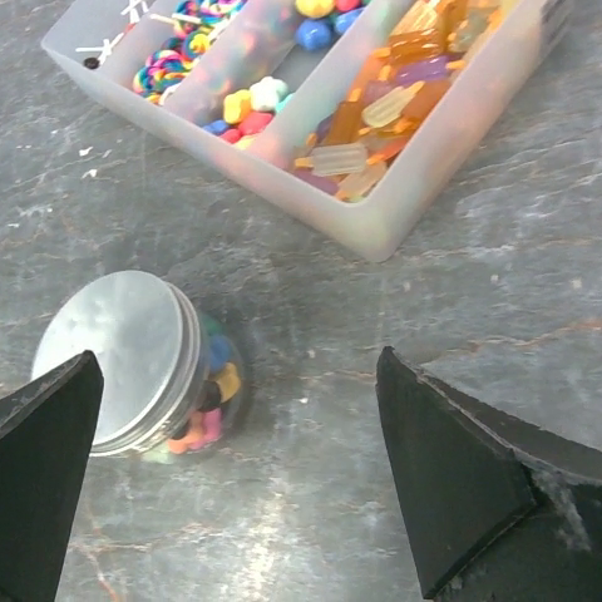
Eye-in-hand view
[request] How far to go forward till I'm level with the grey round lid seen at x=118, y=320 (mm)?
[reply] ~66 millimetres
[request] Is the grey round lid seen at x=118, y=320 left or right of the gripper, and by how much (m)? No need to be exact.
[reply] 0.05 metres left
